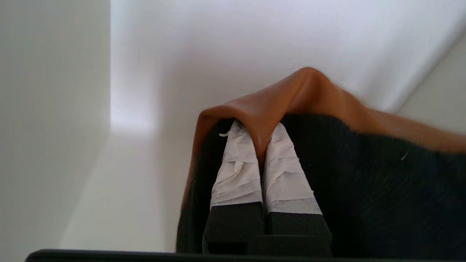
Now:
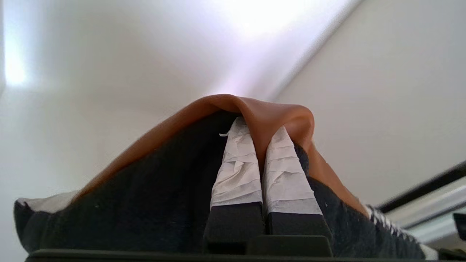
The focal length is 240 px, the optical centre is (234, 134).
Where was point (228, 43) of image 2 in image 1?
[338, 40]
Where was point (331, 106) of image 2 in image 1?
out of view
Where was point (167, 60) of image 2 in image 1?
[265, 70]
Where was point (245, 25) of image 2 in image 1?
[361, 13]
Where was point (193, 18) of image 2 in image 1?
[296, 14]
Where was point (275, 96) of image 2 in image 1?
[400, 105]
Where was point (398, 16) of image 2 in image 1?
out of view
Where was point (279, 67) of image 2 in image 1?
[406, 65]
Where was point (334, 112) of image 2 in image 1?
out of view
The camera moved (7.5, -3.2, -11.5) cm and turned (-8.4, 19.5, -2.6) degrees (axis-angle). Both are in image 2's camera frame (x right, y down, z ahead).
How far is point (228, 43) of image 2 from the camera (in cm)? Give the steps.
Match in image 1: (338, 40)
Lens distortion: small
Without the rotation = (338, 40) rotated by (8.4, -19.5, 2.6) degrees = (259, 10)
Parallax in y = 10 - 43 = -33 px
Pixels from centre = 10 - 134 = -124 px
Depth = (focal length * move down - pixels from centre * move ahead) / parallax = (240 * (-3.2) - (-124) * (-11.5)) / (-33) = (-768 - 1426) / (-33) = -2194 / (-33) = 66.5 cm
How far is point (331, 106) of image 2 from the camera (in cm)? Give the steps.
Match in image 1: out of view, so can't triangulate
Depth by eye: about 70.9 cm
